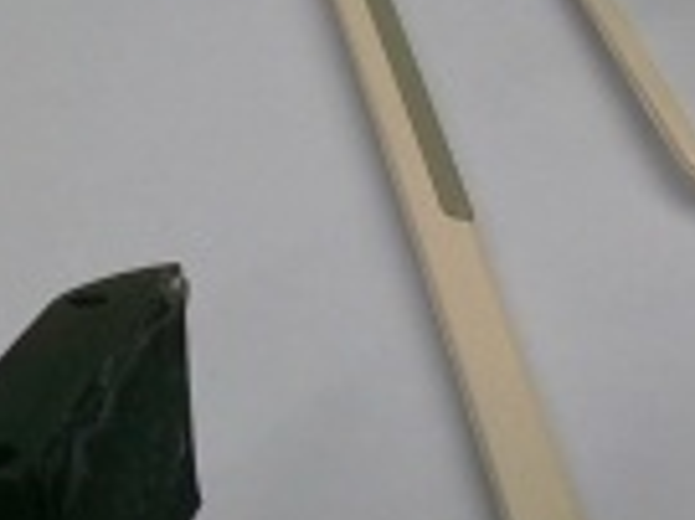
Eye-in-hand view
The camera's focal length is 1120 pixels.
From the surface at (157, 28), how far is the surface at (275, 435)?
around 117 millimetres
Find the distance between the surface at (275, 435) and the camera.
around 190 millimetres
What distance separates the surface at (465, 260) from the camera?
around 216 millimetres
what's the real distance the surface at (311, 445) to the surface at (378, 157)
around 74 millimetres
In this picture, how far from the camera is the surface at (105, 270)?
around 216 millimetres
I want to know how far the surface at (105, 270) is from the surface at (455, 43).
around 100 millimetres
